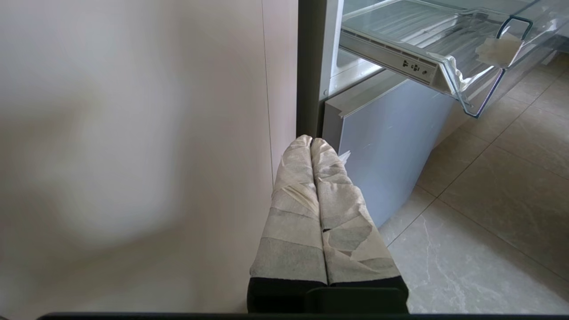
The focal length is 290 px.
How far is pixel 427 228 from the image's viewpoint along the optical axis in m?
1.298

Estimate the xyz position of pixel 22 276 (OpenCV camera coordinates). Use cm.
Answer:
(-33.7, 14.7, 37.1)

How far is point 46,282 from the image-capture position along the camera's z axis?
399mm

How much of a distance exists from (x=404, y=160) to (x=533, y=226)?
0.868m

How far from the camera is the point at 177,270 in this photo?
59.1 centimetres

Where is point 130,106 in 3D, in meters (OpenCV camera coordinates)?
(-0.181, -0.067, 0.340)

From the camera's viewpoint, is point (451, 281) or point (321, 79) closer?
point (321, 79)

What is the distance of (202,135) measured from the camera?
438mm

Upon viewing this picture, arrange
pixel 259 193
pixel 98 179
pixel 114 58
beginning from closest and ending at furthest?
pixel 114 58, pixel 98 179, pixel 259 193

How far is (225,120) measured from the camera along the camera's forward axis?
452 mm

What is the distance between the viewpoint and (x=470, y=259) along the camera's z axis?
1.200 m

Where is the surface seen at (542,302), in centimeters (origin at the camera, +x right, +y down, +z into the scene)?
(96.5, 52.4, 108.7)

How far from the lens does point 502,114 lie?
6.002 ft

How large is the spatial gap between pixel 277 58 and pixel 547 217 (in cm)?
156.2

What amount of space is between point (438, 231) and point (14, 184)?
1.412 metres

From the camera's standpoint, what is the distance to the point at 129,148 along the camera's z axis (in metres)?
0.369

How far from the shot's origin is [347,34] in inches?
20.43

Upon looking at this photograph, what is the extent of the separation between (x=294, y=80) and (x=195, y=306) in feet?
1.980

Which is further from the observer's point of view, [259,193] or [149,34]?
[259,193]

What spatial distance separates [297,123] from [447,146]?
135.9 centimetres

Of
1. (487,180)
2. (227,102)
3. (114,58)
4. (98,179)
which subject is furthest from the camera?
(487,180)

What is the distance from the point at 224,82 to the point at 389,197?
84.5 cm

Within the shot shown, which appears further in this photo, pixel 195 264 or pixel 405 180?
pixel 405 180
